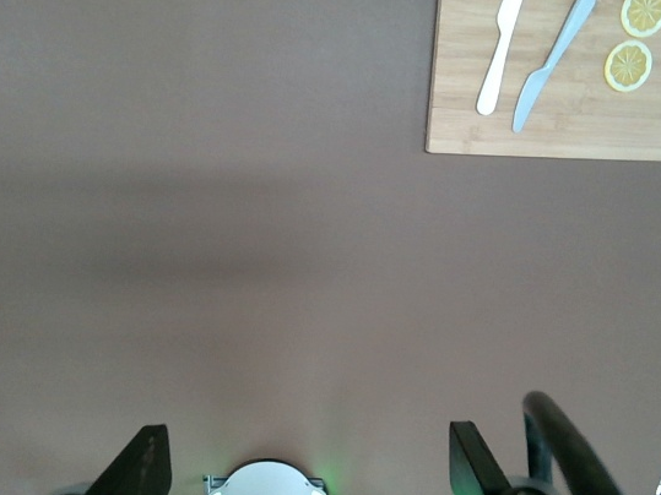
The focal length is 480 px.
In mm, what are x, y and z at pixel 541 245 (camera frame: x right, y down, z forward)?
(294, -3, 653)

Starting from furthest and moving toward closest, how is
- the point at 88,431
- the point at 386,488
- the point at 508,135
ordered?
the point at 386,488 > the point at 88,431 > the point at 508,135

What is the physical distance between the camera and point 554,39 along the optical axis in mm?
570

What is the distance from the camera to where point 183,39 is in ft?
1.841

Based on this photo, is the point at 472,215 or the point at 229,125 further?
the point at 472,215

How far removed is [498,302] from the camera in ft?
2.210

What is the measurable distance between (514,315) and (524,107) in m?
0.291

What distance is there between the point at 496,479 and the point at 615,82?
630mm

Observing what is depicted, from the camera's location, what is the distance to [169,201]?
0.614 meters

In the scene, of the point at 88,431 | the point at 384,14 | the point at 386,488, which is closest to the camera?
the point at 384,14

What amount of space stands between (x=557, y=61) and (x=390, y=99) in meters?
0.209

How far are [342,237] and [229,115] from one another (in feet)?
0.687

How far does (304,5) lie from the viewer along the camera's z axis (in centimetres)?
55.6

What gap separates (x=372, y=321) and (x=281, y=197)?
0.217m

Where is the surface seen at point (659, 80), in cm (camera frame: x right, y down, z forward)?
(41.6, -21.2, 59.0)

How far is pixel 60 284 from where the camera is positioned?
0.639 m

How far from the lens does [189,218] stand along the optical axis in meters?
0.621

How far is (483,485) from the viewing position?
0.112 meters

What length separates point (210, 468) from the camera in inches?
28.84

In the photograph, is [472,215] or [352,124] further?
[472,215]

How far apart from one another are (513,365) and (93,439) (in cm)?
64.0

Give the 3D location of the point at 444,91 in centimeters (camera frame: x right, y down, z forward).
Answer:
(14.0, -19.1, 58.0)

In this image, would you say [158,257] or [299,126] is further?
[158,257]
